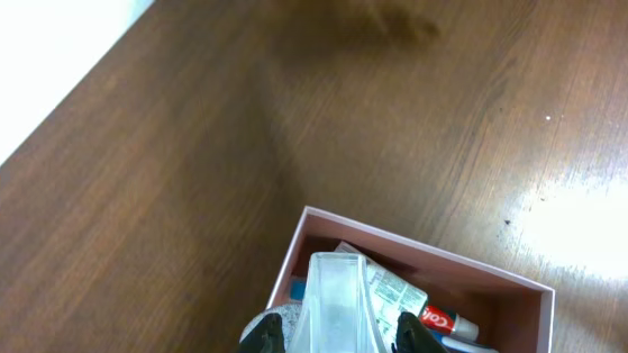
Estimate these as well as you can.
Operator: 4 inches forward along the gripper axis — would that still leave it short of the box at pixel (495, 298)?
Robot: yes
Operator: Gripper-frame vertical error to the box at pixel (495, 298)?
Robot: 5.9 inches down
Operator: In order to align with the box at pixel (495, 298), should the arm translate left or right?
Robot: right
